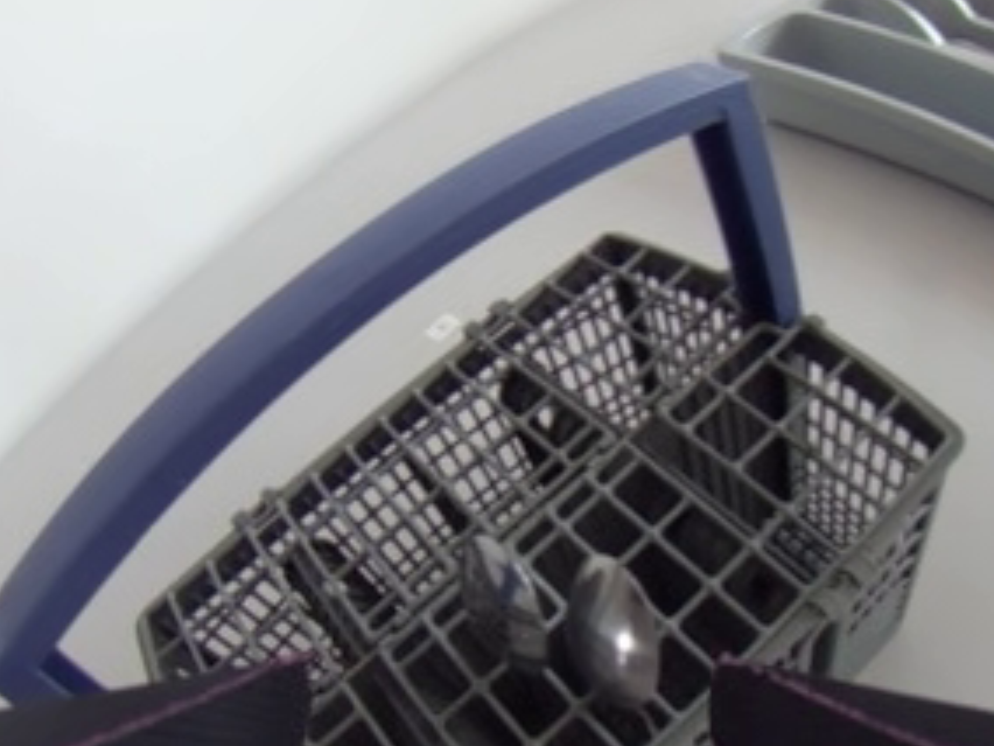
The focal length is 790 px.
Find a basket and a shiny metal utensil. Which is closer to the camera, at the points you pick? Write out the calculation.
Basket: at (656, 429), depth ~ 22.0 cm
Shiny metal utensil: at (498, 586), depth ~ 18.9 cm
Depths: 18.9 < 22.0
Closer: shiny metal utensil
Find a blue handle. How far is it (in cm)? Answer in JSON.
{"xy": [677, 103], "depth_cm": 15.9}
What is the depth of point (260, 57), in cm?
55.9
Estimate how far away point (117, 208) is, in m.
0.542
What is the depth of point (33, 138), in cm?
46.8
